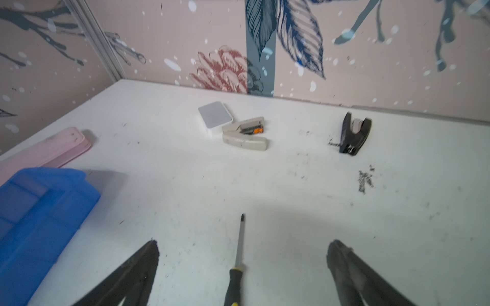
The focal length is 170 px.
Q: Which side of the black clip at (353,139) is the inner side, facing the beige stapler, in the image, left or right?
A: left
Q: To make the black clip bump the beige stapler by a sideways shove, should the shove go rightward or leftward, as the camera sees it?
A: leftward
